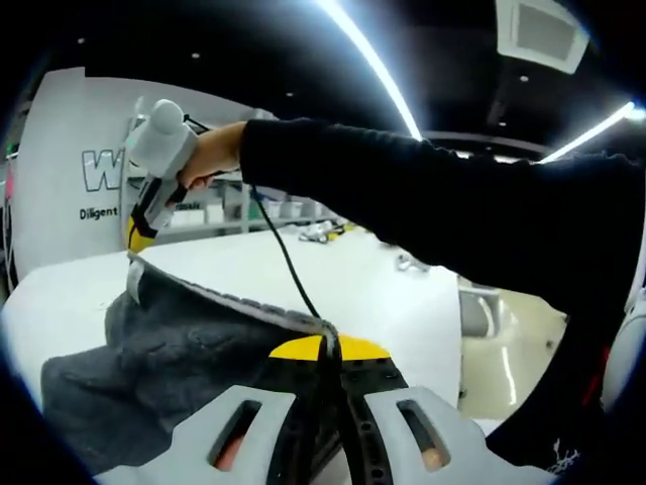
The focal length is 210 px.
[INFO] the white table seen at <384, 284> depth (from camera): 1.8 ft
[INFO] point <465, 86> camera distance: 6.9 ft
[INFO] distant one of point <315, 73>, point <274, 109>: point <274, 109>
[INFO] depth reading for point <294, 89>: 8.8 ft
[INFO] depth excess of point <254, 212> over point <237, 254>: 7.9 ft
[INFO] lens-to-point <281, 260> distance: 2.5 ft
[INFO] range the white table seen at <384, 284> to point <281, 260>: 1.2 ft
